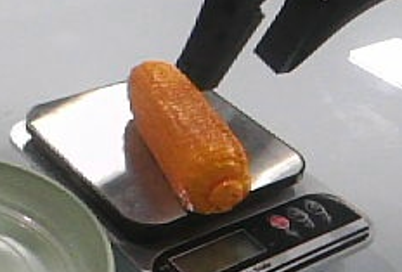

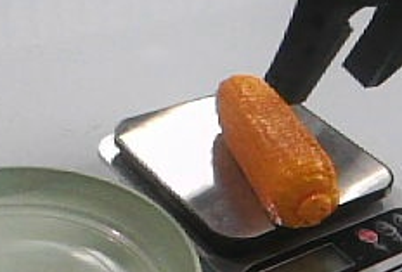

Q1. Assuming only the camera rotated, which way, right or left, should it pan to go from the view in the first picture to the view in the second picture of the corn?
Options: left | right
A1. left

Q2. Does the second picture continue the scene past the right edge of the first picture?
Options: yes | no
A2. no

